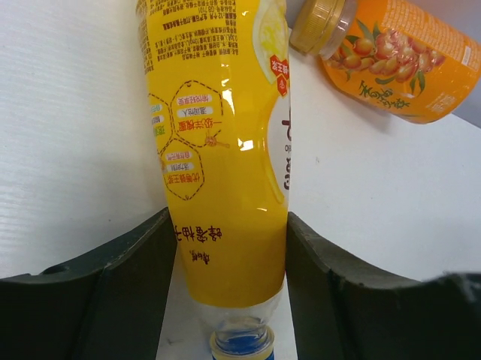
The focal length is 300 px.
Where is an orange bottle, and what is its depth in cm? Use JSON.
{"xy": [398, 61], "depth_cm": 17.7}
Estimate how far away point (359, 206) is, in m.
0.23
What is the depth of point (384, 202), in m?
0.24
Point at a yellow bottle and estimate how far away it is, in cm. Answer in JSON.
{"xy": [226, 150], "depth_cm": 10.6}
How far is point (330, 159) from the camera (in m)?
0.21
